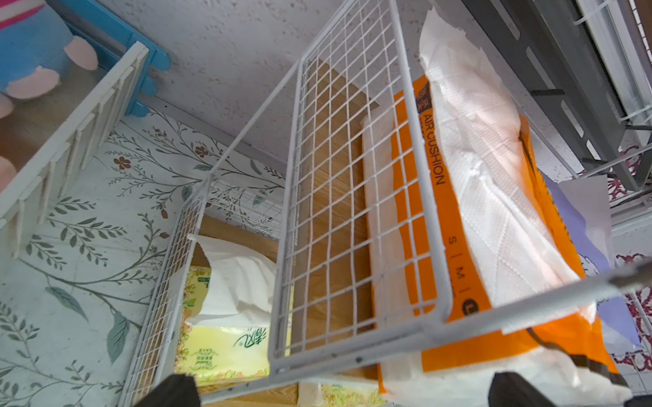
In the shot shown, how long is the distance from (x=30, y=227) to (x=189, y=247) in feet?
0.389

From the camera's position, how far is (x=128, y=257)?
338 millimetres

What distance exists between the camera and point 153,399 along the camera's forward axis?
8.1 cm

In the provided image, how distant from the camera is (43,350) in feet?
0.896

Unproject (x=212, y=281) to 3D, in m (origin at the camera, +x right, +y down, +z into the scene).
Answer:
(-0.087, 0.056, 0.259)

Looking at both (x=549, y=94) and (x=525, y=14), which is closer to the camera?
(x=525, y=14)

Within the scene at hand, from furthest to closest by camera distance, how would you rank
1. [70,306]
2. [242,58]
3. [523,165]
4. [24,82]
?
[242,58]
[70,306]
[24,82]
[523,165]

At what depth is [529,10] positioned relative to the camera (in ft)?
0.841

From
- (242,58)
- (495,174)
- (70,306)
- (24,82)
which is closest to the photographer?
(495,174)

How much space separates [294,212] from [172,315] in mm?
166

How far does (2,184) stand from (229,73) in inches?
10.34

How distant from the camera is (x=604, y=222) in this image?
0.791 ft

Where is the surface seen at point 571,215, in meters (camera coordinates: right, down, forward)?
(0.195, 0.009, 0.243)

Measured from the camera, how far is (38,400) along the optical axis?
0.256m

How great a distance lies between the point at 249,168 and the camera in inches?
18.72

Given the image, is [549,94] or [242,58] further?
[242,58]

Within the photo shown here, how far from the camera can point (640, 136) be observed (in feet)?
1.364

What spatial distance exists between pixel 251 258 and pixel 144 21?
0.286m

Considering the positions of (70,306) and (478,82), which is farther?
(70,306)

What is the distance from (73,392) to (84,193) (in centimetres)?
16.9

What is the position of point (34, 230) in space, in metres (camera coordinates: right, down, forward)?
(-0.242, 0.021, 0.293)

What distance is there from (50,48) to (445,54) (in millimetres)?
288

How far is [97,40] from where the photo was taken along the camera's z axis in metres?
0.339
